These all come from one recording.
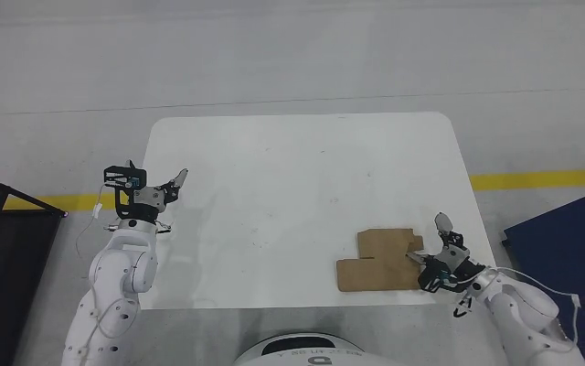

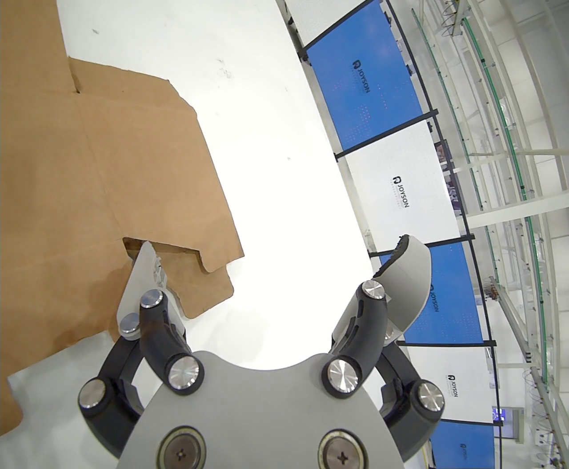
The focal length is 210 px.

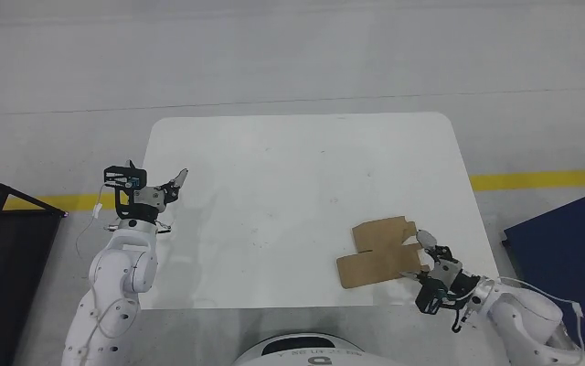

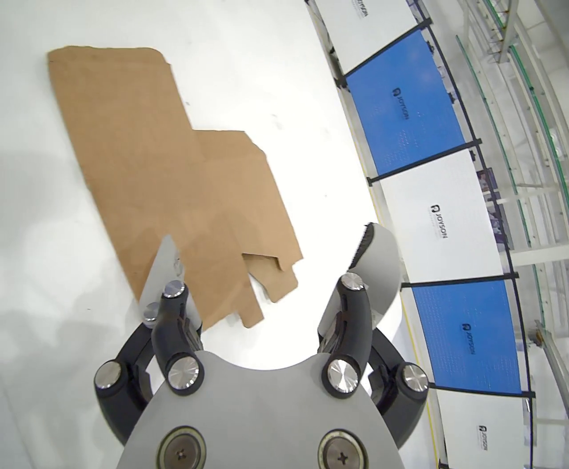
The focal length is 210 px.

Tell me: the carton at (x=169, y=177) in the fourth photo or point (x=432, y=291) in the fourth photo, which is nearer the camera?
the carton at (x=169, y=177) in the fourth photo
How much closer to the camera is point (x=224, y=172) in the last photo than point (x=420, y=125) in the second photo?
2.01 metres
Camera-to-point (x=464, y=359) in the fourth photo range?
2.37 metres
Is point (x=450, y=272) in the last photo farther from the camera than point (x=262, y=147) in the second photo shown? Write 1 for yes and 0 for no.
1
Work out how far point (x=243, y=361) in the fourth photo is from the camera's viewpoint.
0.17 metres
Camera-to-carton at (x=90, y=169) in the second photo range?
0.12 metres
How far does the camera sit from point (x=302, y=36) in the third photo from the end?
2.58 metres
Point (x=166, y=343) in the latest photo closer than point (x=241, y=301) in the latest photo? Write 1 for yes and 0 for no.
1
